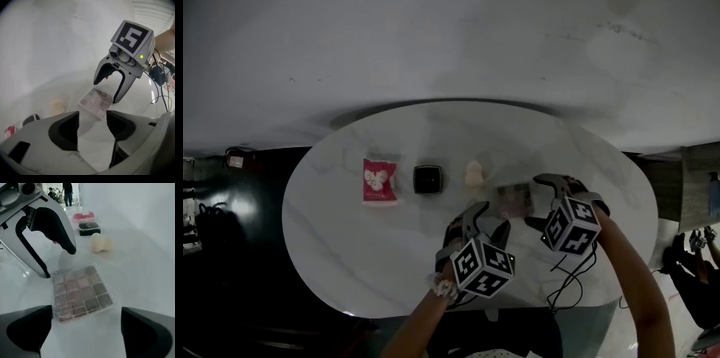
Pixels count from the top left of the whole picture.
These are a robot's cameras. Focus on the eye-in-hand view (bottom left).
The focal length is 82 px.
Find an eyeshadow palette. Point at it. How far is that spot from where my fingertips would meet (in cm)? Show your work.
Where the fingertips would meet: pixel (82, 303), depth ≈ 10.7 cm
Eyeshadow palette: pixel (79, 292), depth ≈ 12.5 cm
Ahead = object depth - fingertip depth = 12.5 - 10.7 = 1.8 cm
Right of the fingertips ≈ -0.6 cm
Down from the fingertips ≈ -1.1 cm
Distance = sqrt(ahead^2 + right^2 + down^2) = sqrt(1.8^2 + (-0.6)^2 + (-1.1)^2) = 2.2 cm
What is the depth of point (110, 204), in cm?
44.7
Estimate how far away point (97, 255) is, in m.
0.179
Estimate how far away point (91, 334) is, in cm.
8.6
